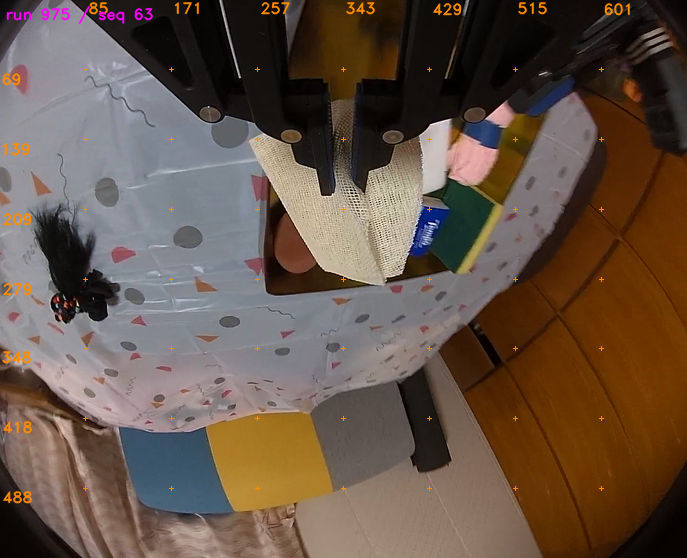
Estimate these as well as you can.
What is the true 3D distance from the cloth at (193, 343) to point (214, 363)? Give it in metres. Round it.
Around 0.15 m
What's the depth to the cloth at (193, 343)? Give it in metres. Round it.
Around 0.35 m
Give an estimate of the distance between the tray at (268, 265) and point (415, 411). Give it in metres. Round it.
Around 1.07 m
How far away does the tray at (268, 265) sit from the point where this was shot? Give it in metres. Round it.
Around 0.23 m
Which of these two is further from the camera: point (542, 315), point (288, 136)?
Point (542, 315)
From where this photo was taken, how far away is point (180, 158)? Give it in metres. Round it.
Around 0.17 m
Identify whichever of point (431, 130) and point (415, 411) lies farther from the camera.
Point (415, 411)
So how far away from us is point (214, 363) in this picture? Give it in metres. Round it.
Around 0.47 m
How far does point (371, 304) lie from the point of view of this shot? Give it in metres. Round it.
Around 0.43 m
